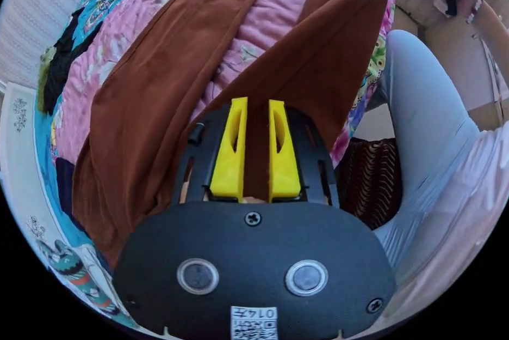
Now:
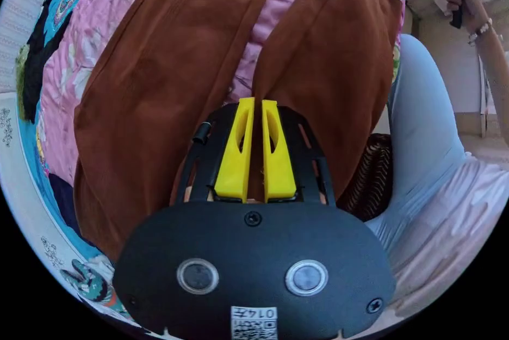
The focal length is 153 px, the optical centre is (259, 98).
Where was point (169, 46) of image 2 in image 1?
[178, 42]
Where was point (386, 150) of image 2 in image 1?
[390, 145]
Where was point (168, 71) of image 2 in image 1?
[175, 59]
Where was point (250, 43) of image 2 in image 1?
[237, 39]
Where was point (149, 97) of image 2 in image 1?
[157, 79]
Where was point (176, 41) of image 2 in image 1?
[183, 39]
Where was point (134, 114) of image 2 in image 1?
[143, 92]
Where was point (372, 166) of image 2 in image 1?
[376, 164]
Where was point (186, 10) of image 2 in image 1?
[193, 18]
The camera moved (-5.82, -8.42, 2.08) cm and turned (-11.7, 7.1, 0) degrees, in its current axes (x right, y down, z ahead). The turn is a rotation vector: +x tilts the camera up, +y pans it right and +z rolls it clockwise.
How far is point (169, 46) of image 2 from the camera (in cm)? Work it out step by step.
Match in image 1: (178, 42)
Lens distortion: too large to triangulate
Depth ≈ 20.4 cm
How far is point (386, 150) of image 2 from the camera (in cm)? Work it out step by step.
Match in image 1: (390, 145)
Lens distortion: too large to triangulate
Depth ≈ 29.4 cm
